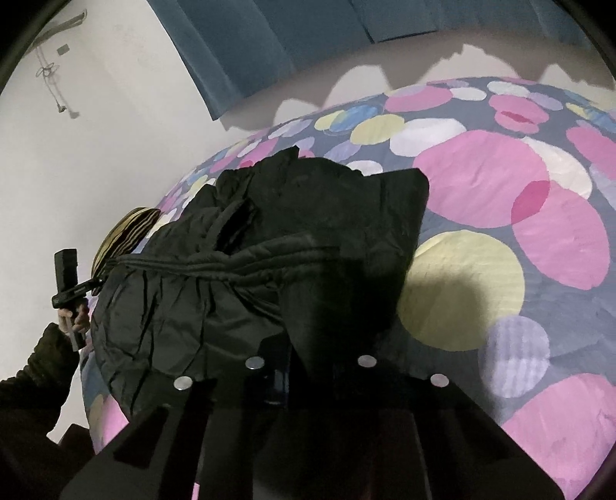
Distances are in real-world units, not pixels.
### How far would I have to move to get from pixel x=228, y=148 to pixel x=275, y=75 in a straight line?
15.6 in

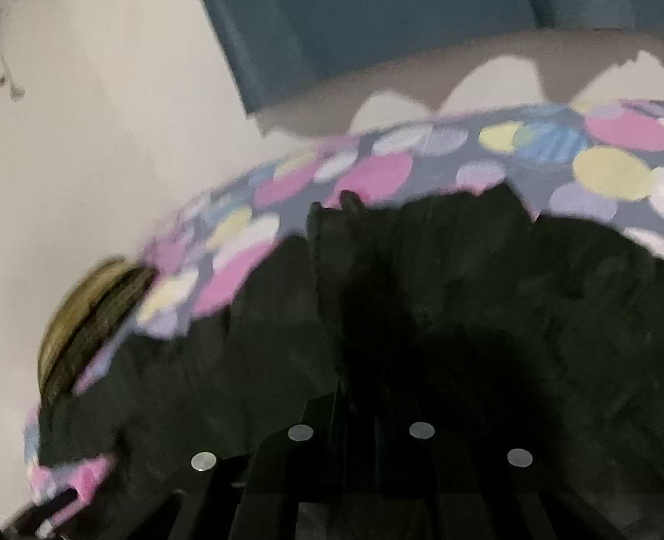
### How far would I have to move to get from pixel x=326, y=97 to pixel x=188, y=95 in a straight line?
17.0 in

